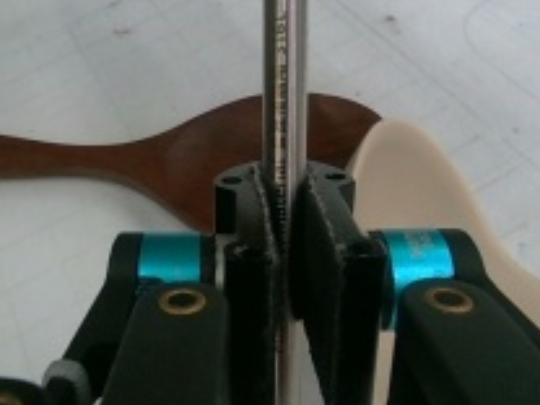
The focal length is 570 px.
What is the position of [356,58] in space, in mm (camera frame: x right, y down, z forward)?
(40, -67, 264)

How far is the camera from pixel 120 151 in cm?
22.5

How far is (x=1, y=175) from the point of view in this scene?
0.782ft

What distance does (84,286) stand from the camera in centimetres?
20.8

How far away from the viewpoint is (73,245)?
0.718 feet

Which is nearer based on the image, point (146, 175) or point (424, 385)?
point (424, 385)

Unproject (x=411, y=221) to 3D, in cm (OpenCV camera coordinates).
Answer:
(4.4, 0.6, 18.2)

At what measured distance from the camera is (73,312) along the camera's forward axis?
202 mm

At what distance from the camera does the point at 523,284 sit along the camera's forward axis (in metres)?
0.183

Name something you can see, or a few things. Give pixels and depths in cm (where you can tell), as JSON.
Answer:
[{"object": "pale wooden ladle", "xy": [450, 216]}, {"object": "dark wooden spoon", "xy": [190, 157], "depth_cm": 22.4}]

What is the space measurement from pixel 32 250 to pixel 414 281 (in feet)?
0.598

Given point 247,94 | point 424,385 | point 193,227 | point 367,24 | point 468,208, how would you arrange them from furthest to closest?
point 367,24 > point 247,94 > point 193,227 > point 468,208 > point 424,385

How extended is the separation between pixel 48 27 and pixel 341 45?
0.530 feet

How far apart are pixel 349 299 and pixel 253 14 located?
0.243 m

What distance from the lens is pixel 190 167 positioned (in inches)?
8.73

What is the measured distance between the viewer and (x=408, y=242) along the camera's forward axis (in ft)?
0.274

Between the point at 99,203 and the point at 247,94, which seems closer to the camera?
the point at 99,203

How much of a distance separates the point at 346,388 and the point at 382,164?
0.100 metres
